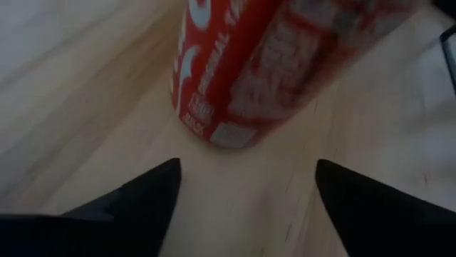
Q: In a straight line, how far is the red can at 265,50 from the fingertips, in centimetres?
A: 5.9
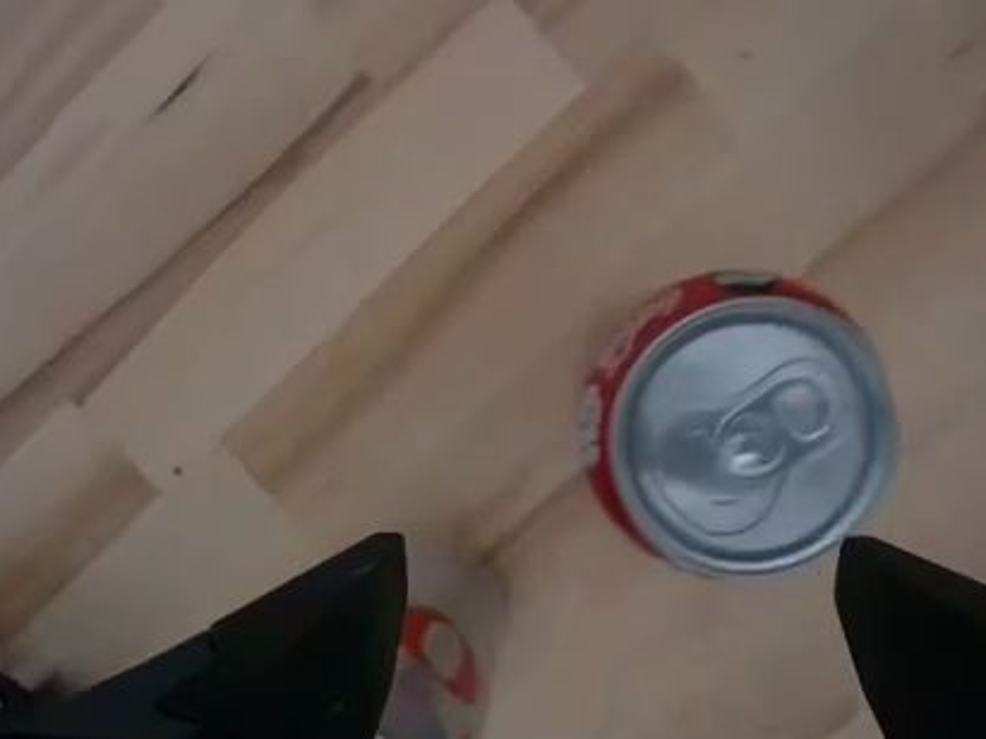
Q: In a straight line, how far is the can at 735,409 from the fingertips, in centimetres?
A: 5.1
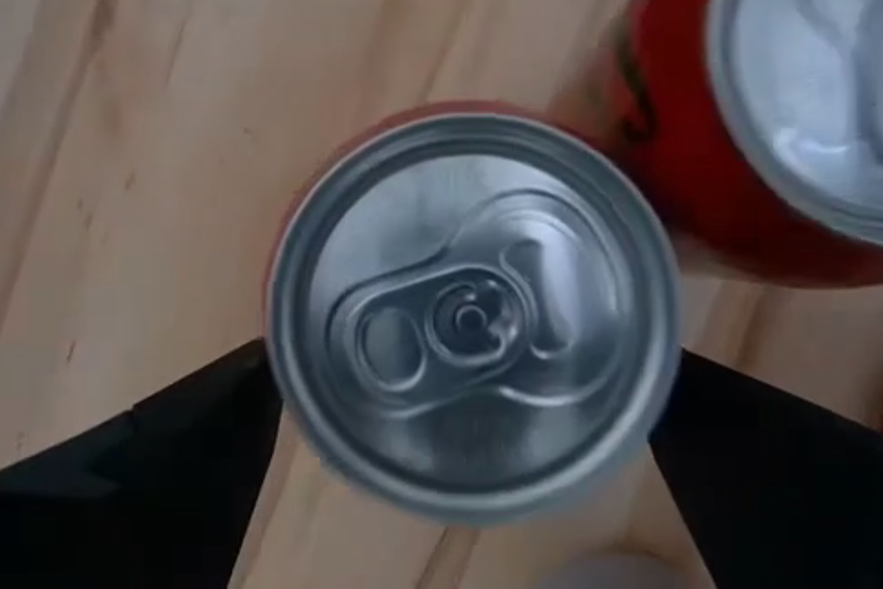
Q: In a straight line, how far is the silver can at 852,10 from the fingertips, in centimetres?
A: 7.6
